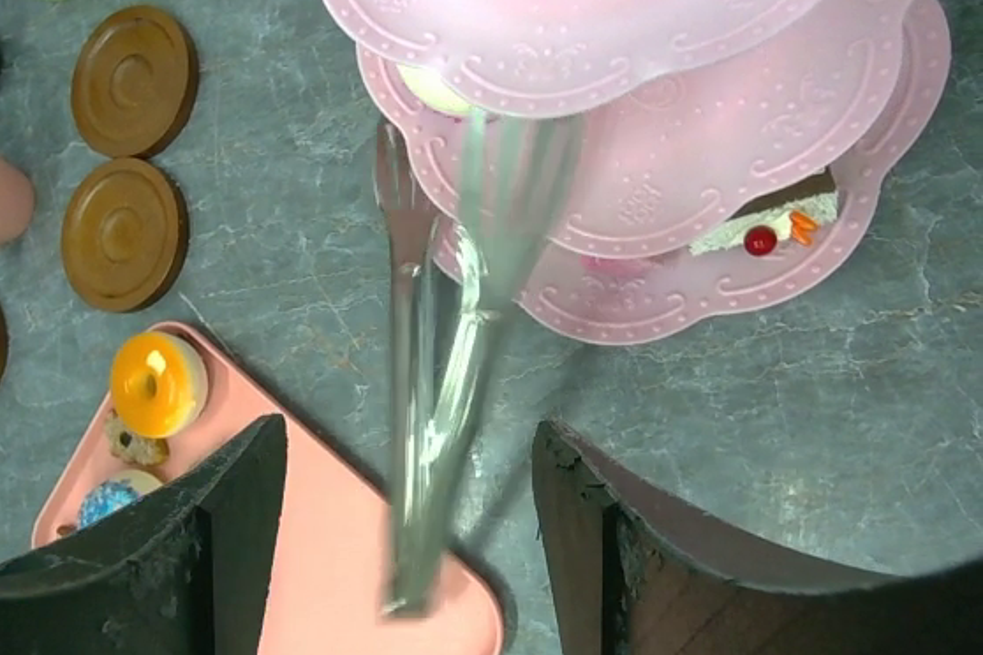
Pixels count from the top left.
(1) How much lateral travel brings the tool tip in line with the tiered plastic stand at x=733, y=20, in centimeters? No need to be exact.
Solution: right by 8 centimeters
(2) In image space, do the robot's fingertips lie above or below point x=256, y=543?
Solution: above
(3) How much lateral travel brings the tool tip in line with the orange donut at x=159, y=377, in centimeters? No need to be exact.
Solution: left by 16 centimeters
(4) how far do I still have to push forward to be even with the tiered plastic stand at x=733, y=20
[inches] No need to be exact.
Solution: 3 inches
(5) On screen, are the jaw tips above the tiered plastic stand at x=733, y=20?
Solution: no
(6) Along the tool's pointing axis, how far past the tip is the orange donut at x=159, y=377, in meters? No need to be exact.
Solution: 0.18 meters
